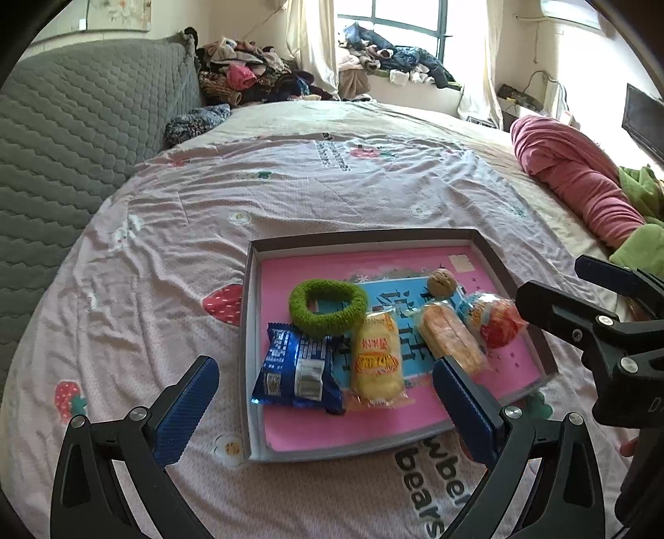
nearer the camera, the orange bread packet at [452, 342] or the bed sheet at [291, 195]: The orange bread packet.
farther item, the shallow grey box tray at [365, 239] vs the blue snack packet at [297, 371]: The shallow grey box tray.
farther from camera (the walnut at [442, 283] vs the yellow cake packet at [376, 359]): The walnut.
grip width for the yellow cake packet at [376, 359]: 4.1 cm.
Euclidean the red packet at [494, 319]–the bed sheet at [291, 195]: 33.0 cm.
